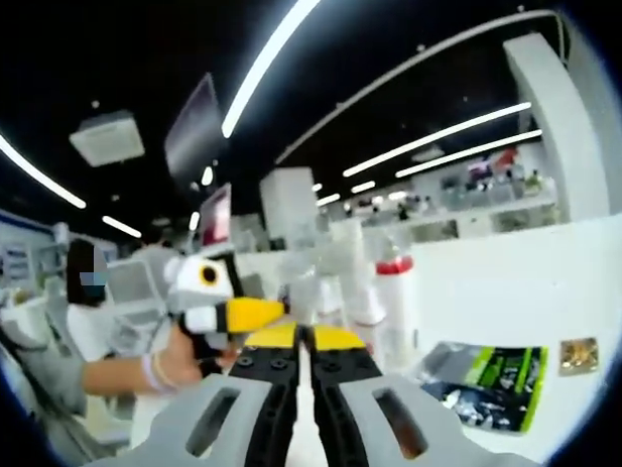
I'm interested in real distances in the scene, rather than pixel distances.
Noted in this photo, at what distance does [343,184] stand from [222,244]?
200.43 inches

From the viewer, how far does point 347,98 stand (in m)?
2.735

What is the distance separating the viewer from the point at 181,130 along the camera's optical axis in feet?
2.662

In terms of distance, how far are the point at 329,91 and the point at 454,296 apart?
10.220 ft

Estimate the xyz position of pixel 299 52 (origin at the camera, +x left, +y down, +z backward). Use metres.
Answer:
(0.113, -2.049, -1.793)

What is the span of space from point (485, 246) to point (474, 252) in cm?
8.0

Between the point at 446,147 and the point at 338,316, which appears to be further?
the point at 446,147

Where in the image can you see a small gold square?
(579, 355)

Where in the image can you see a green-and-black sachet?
(487, 378)

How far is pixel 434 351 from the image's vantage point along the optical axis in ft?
0.686

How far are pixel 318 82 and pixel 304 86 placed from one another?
0.622 ft

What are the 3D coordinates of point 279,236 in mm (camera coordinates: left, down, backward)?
(706, 68, -4817)

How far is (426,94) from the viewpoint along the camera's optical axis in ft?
8.452

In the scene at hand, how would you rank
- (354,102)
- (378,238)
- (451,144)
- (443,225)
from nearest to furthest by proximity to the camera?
(378,238) → (443,225) → (354,102) → (451,144)

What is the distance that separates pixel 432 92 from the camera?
2.503 metres

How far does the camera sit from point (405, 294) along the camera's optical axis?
209mm

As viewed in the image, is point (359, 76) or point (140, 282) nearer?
point (140, 282)

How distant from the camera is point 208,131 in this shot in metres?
0.675

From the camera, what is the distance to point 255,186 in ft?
17.919
